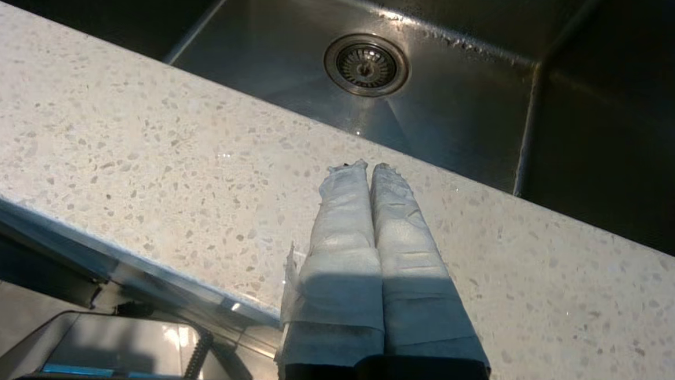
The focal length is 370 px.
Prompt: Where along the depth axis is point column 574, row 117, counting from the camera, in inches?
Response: About 16.4 in.

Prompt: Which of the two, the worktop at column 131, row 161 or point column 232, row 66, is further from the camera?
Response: Point column 232, row 66.

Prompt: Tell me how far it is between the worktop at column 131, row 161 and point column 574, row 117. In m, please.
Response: About 0.438 m.

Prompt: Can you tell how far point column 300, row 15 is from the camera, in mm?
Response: About 565 mm.

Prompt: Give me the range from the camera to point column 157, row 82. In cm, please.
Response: About 19.8 cm.

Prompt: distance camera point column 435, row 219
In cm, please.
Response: About 16.9 cm.

